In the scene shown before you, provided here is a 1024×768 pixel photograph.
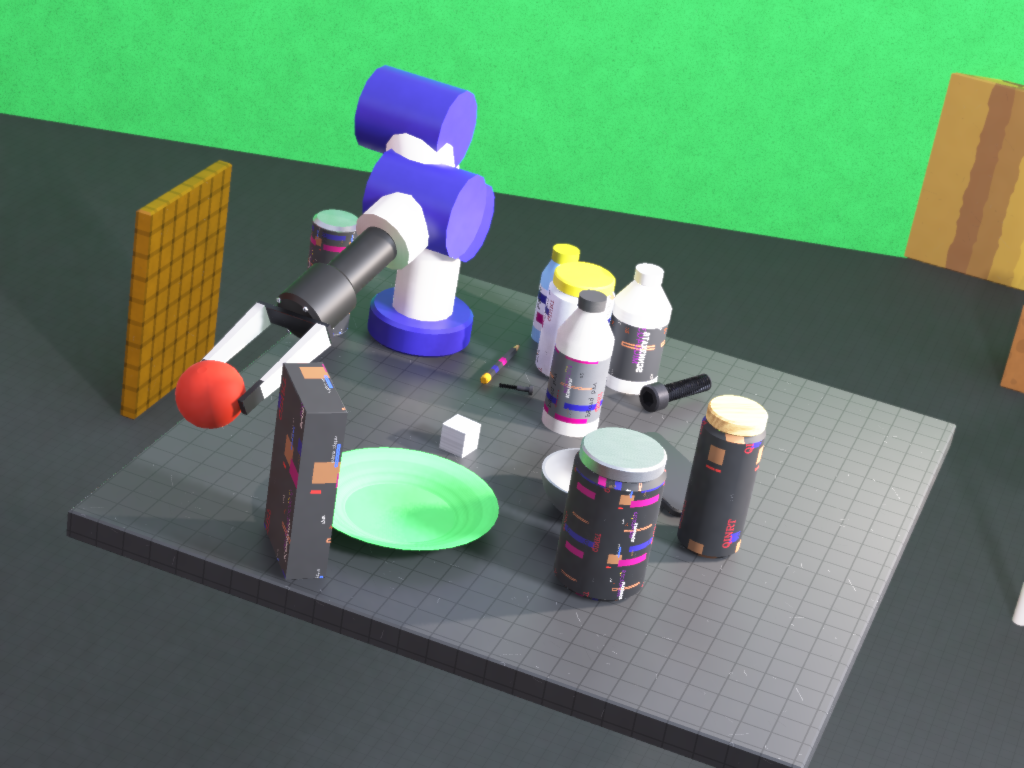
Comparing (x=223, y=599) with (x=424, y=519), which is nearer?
(x=424, y=519)

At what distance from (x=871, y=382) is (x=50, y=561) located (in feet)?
6.29

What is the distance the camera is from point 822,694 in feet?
6.18

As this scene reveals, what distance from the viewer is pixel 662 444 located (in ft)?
7.33

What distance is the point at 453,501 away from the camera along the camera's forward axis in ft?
6.79

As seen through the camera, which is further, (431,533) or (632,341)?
(632,341)

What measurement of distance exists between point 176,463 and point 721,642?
1.822 feet

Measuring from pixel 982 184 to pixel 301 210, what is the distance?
5.383ft

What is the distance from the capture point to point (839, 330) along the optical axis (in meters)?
4.84

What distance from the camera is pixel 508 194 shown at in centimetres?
525.9

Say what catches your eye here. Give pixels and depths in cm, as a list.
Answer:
- jar [722,477]: 201.4 cm

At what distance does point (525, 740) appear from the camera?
3.30m

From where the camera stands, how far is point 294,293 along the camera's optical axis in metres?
2.03

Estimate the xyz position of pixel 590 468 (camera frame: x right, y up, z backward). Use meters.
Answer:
(0.071, -0.076, -1.912)

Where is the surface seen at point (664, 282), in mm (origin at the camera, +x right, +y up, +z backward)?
(353, 235, -4931)

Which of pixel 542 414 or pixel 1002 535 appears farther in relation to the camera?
pixel 1002 535

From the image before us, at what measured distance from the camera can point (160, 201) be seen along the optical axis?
384.9cm

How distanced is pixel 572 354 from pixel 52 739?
131.1cm
